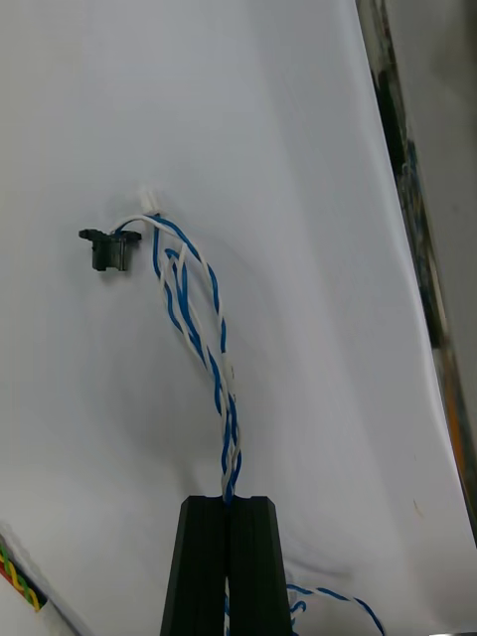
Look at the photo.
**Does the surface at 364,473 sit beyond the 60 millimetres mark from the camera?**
yes

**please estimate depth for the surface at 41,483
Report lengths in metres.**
about 0.121 metres

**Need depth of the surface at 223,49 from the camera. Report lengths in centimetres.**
about 9.6 centimetres

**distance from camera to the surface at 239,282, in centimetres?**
about 10.9 centimetres

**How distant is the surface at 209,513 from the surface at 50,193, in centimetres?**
about 9.1 centimetres

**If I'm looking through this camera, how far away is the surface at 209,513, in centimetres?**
about 9.6 centimetres

